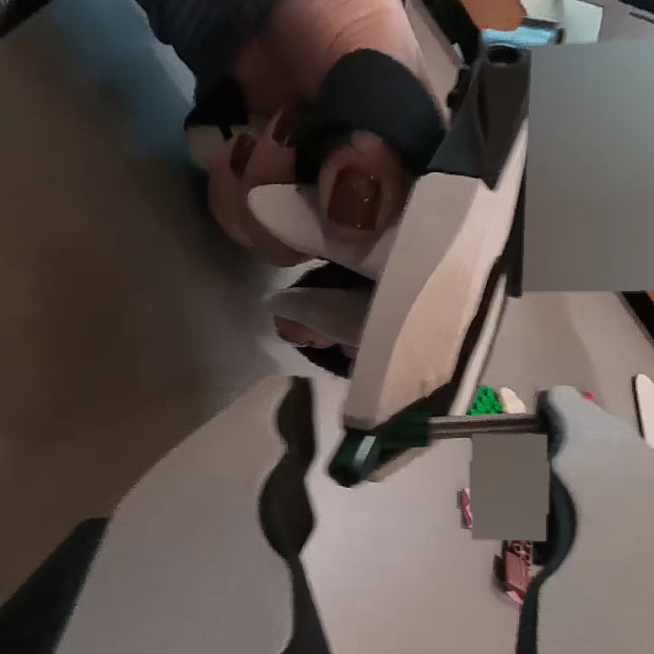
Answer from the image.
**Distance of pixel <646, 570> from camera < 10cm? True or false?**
true

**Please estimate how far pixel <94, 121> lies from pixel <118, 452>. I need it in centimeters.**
10.3cm

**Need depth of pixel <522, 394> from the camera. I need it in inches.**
14.1in

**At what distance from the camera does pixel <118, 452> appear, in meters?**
0.177m

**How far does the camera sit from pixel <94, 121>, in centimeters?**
22.5cm

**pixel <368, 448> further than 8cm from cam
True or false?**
true

